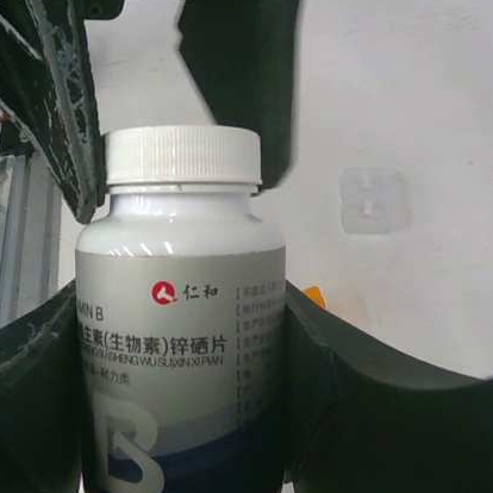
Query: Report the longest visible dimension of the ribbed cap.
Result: 3.4 cm
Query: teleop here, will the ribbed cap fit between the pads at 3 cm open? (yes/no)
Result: yes
